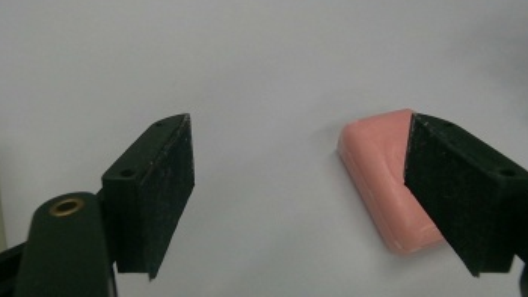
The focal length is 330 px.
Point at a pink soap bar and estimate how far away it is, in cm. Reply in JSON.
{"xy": [373, 140], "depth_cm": 18.5}
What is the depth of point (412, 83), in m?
0.25
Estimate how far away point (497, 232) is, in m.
0.07
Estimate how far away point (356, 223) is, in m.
0.18
